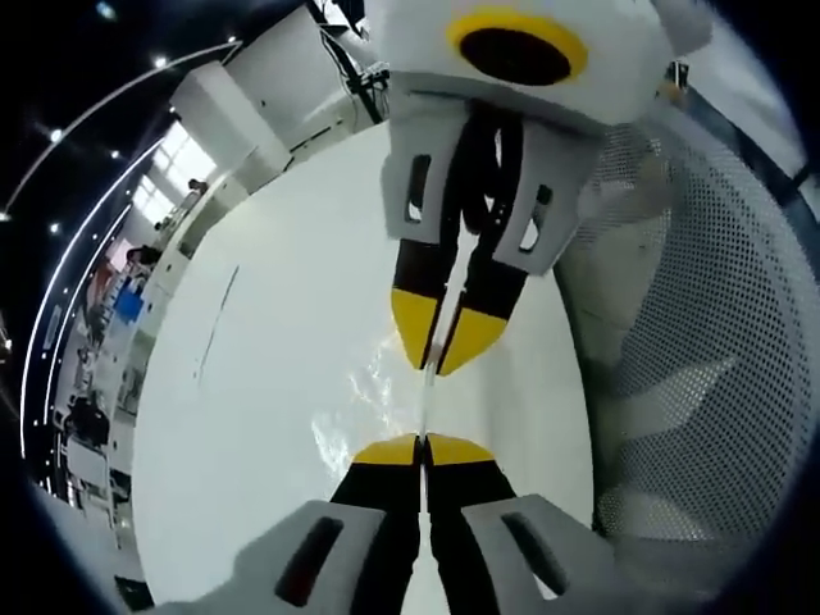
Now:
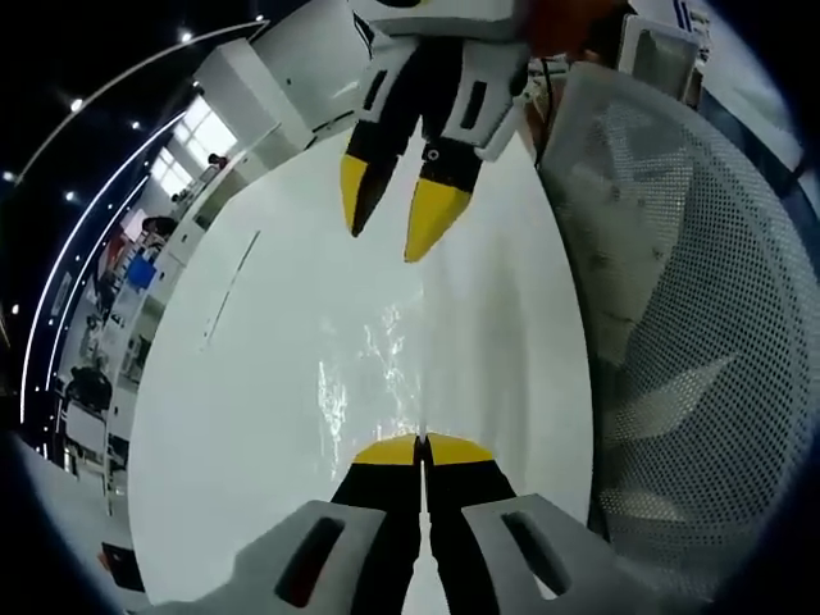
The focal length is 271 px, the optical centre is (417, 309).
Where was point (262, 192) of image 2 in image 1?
[244, 218]
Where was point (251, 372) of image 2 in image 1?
[247, 401]
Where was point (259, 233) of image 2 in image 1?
[240, 265]
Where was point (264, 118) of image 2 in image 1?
[241, 141]
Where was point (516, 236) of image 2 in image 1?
hidden
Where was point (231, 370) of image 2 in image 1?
[226, 400]
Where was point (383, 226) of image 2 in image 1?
[365, 246]
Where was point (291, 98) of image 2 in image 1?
[267, 119]
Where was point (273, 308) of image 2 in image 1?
[263, 335]
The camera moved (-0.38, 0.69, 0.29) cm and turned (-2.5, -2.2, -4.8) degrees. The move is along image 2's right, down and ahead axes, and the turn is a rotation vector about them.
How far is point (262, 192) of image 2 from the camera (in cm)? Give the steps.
In image 1: (244, 218)
Lens distortion: too large to triangulate
Depth by eye ≈ 72.1 cm
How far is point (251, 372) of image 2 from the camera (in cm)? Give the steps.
In image 1: (247, 401)
Lens distortion: too large to triangulate
Depth by eye ≈ 31.5 cm
